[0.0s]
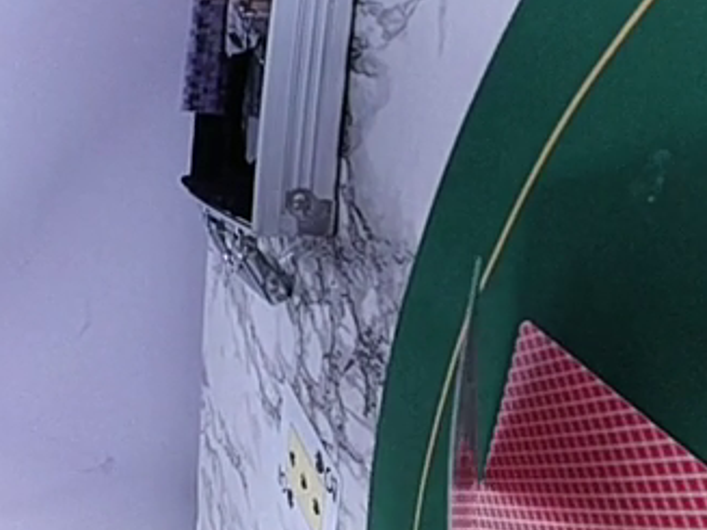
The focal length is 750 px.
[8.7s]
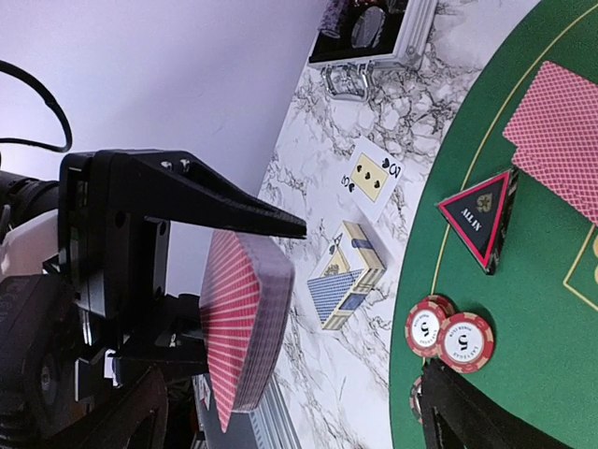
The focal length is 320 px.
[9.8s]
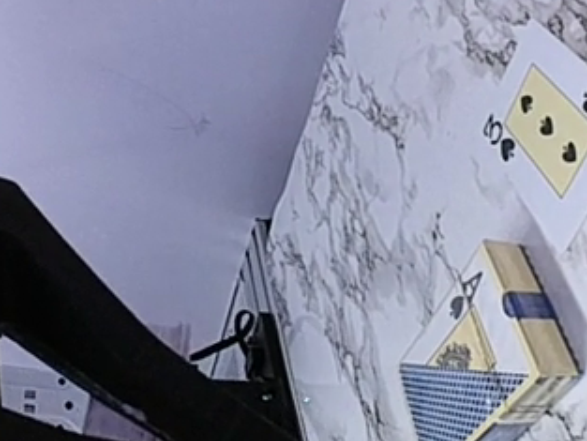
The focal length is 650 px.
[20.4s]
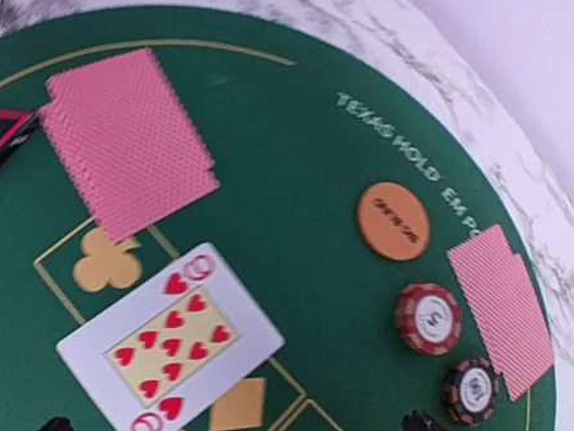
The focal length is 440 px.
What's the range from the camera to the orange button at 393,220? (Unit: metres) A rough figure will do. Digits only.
0.26
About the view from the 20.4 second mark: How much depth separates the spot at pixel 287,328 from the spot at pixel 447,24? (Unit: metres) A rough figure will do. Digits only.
0.16
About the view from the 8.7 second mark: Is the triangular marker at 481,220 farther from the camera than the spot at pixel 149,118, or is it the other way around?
spot at pixel 149,118
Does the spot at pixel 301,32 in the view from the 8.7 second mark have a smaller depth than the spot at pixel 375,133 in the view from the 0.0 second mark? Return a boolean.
False
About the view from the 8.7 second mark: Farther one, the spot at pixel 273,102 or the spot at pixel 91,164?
spot at pixel 273,102
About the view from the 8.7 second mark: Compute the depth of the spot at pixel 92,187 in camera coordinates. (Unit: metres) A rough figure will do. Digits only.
0.10
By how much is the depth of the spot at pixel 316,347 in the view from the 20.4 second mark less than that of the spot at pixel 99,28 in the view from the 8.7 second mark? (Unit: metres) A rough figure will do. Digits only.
0.20
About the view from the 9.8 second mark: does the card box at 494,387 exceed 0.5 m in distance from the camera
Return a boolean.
False
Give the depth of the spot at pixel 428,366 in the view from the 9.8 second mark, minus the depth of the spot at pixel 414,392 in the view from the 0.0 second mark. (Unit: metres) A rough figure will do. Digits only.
0.06
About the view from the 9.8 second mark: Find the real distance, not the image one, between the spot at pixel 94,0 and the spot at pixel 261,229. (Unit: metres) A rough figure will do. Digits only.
0.28
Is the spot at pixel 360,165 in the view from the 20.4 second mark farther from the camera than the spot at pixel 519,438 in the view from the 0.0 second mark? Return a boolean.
True
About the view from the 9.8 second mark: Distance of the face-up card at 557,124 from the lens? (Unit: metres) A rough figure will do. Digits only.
0.24
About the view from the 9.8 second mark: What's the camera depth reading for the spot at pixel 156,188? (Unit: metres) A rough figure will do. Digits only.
0.63
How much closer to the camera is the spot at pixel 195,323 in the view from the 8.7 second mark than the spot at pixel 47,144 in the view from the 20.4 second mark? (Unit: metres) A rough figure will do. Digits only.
0.03
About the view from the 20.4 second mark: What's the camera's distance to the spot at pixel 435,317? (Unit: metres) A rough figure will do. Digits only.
0.23
